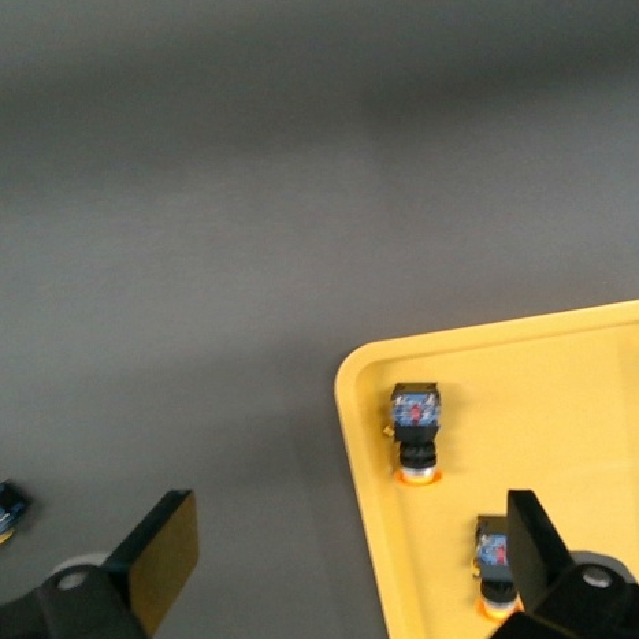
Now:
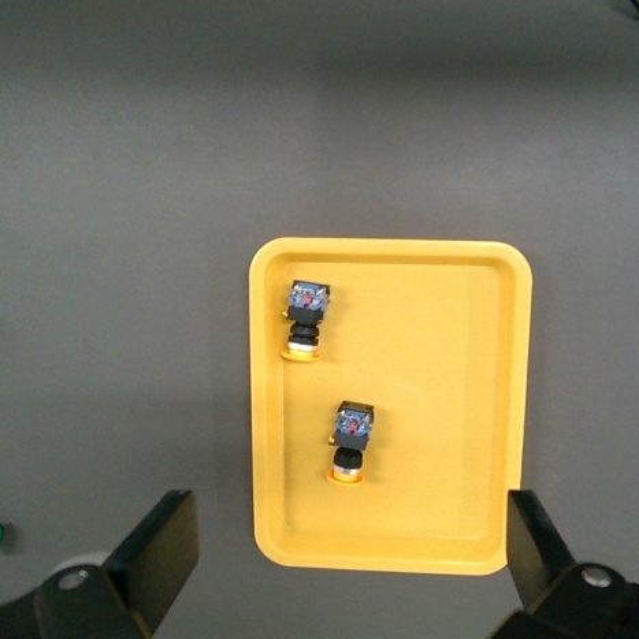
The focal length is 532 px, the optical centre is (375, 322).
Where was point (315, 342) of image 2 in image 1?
[433, 462]
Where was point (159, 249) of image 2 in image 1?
[218, 374]
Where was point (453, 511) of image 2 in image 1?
hidden
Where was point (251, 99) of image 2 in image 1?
[292, 170]
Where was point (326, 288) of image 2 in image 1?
[434, 390]
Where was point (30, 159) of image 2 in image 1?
[47, 296]
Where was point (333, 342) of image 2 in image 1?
[454, 449]
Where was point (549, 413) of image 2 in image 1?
out of view
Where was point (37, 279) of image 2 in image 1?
[87, 432]
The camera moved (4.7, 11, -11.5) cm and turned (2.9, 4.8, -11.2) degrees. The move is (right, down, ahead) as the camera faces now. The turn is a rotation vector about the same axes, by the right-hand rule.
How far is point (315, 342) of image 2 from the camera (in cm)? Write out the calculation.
Same point in image 1: (433, 462)
Lens distortion: small
With the camera's turn undone = (433, 462) rotated by (-2.9, -4.8, 11.2) degrees = (358, 495)
Parallax in y = 495 - 342 = 153 px
Pixels from centre = 495 - 322 = 173 px
Depth = (focal length × move down - pixels from centre × move ahead) / parallax = (532 × 11 - 173 × (-11.5)) / 153 = (5852 - (-1989.5)) / 153 = 7841.5 / 153 = 51.3 cm
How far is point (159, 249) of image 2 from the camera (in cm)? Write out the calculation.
Same point in image 1: (218, 374)
Lens distortion: small
With the camera's turn undone = (218, 374) rotated by (-2.9, -4.8, 11.2) degrees = (157, 366)
Parallax in y = 366 - 249 = 117 px
Pixels from centre = 366 - 322 = 44 px
Depth = (focal length × move down - pixels from centre × move ahead) / parallax = (532 × 11 - 44 × (-11.5)) / 117 = (5852 - (-506)) / 117 = 6358 / 117 = 54.3 cm
